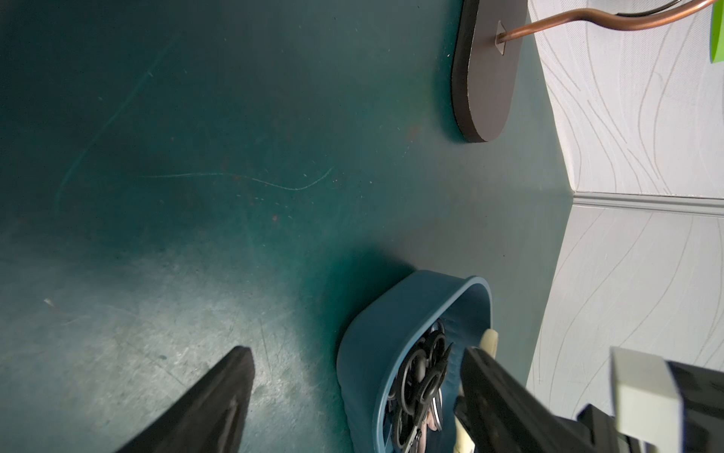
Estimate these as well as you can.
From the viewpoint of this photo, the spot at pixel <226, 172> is 142 millimetres away.
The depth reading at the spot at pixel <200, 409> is 63 millimetres.
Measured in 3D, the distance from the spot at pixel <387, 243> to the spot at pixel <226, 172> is 144 millimetres.
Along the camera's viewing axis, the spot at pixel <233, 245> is 149 millimetres out.
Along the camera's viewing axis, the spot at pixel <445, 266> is 308 millimetres out.
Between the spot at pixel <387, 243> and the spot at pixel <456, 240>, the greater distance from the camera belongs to the spot at pixel <456, 240>.
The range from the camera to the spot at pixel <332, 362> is 210 millimetres.
